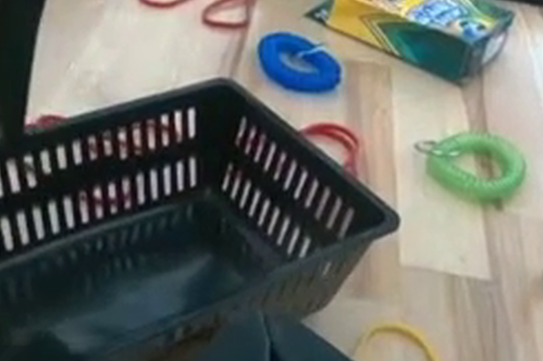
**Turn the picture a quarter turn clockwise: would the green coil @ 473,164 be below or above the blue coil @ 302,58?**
below

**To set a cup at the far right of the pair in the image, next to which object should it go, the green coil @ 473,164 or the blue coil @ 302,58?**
the green coil

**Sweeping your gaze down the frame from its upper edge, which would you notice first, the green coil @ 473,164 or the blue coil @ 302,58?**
the blue coil

